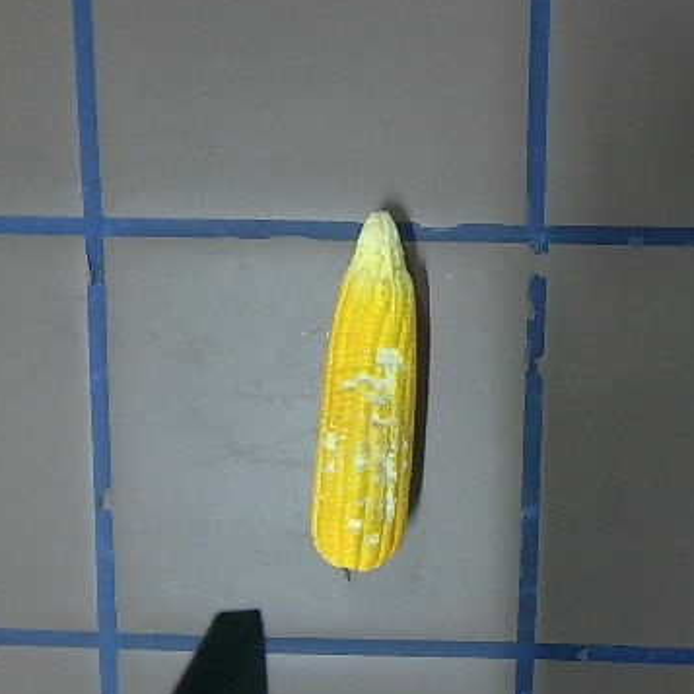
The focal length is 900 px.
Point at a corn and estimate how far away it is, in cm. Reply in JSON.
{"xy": [364, 457], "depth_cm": 45.2}
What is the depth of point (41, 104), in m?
0.476
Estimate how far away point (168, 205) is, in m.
0.483
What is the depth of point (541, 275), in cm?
48.5
